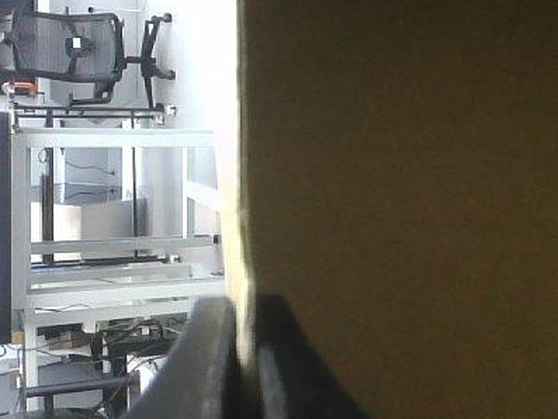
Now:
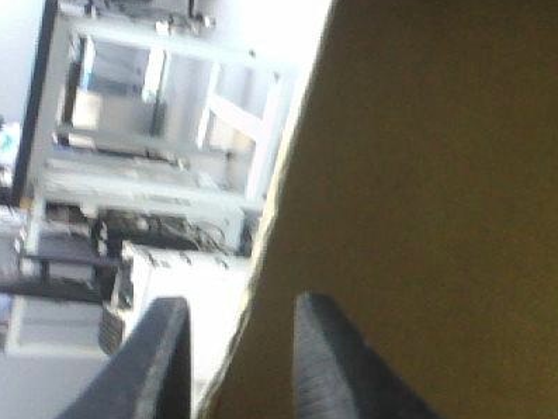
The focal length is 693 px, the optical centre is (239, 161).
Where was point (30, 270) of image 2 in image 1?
[34, 407]
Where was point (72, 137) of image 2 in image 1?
[57, 254]
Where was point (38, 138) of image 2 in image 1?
[16, 262]
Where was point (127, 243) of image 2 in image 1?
[131, 357]
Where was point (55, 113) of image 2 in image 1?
[29, 231]
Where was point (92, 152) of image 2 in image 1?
[80, 265]
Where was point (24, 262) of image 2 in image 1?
[27, 400]
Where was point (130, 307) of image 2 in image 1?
out of view
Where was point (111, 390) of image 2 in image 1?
on the gripper
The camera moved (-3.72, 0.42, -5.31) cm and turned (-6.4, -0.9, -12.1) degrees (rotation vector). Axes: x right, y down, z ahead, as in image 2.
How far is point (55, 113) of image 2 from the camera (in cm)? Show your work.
Same point in image 1: (29, 231)
Lens distortion: small
Without the rotation = (29, 231) rotated by (6.4, 0.9, 12.1) degrees = (39, 110)
Parallax in x = 39 − 55 = -16 px
Pixels from centre = 39 − 239 = -200 px
Depth = (focal length × move right − pixels from centre × move ahead) / parallax = (693 × (-3.72) − (-200) × (-5.31)) / (-16) = (-2577.96 − 1062) / (-16) = -3639.96 / (-16) = 227.5 cm
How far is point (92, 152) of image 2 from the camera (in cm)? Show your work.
Same point in image 1: (80, 265)
Lens distortion: small
Without the rotation = (80, 265) rotated by (6.4, 0.9, 12.1) degrees = (83, 153)
Parallax in x = 83 − 92 = -9 px, too small to triangulate
Depth ≈ 341.4 cm
